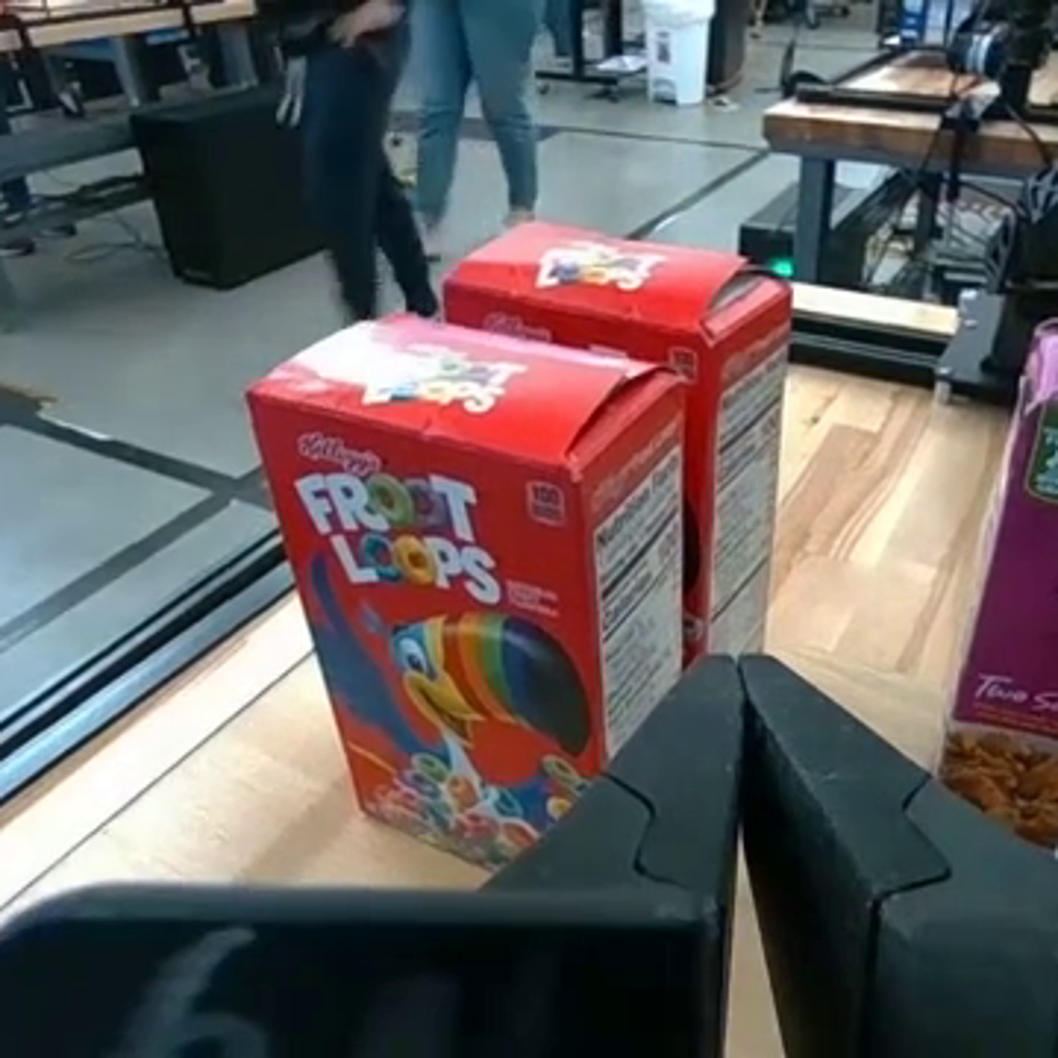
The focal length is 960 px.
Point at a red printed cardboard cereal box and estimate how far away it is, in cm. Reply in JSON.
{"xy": [471, 601], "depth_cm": 17.9}
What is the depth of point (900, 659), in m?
0.51
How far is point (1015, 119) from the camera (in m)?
1.73
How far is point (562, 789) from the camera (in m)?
0.20
